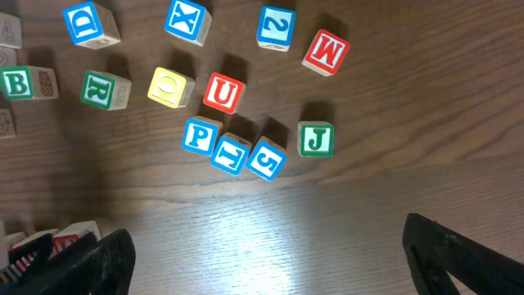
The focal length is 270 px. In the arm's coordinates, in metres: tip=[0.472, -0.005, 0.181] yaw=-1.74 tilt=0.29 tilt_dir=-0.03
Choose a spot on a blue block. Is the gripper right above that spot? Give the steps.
Blue block: pixel (268, 158)
Where the gripper would land: (267, 159)
Error right in the image: about 0.001 m
Error up in the image: about 0.001 m
Image right, in the arm's axes = (cos(yaw), sin(yaw)) = (cos(-1.74), sin(-1.74)) = (-0.168, -0.986)
Image up, in the arm's axes = (-sin(yaw), cos(yaw)) = (0.986, -0.168)
Move = error right * image right + error up * image up = 0.001 * (-0.168, -0.986) + 0.001 * (0.986, -0.168) = (0.001, -0.001) m
Goal = tip + move = (0.472, -0.005) + (0.001, -0.001) = (0.473, -0.006) m
Length of the move = sqrt(0.001^2 + (-0.001)^2) = 0.001 m
Lined up (within 0.02 m)? 0.001 < 0.02, so yes
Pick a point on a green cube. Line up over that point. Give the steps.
Green cube: pixel (315, 140)
Where the gripper would land: (267, 159)
Error right in the image: about 0.044 m
Error up in the image: about 0.019 m
Image right, in the arm's axes = (cos(yaw), sin(yaw)) = (cos(-1.74), sin(-1.74)) = (-0.168, -0.986)
Image up, in the arm's axes = (-sin(yaw), cos(yaw)) = (0.986, -0.168)
Move = error right * image right + error up * image up = 0.044 * (-0.168, -0.986) + 0.019 * (0.986, -0.168) = (0.011, -0.047) m
Goal = tip + move = (0.472, -0.005) + (0.011, -0.047) = (0.483, -0.052) m
Length of the move = sqrt(0.011^2 + (-0.047)^2) = 0.048 m
Lined up to begin with (within 0.02 m)? 0.048 >= 0.02, so no
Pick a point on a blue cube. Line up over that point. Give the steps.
Blue cube: pixel (277, 17)
Where the gripper would land: (267, 159)
Error right in the image: about 0.008 m
Error up in the image: about 0.124 m
Image right, in the arm's axes = (cos(yaw), sin(yaw)) = (cos(-1.74), sin(-1.74)) = (-0.168, -0.986)
Image up, in the arm's axes = (-sin(yaw), cos(yaw)) = (0.986, -0.168)
Move = error right * image right + error up * image up = 0.008 * (-0.168, -0.986) + 0.124 * (0.986, -0.168) = (0.121, -0.029) m
Goal = tip + move = (0.472, -0.005) + (0.121, -0.029) = (0.593, -0.034) m
Length of the move = sqrt(0.121^2 + (-0.029)^2) = 0.124 m
Lined up to begin with (within 0.02 m)? 0.124 >= 0.02, so no
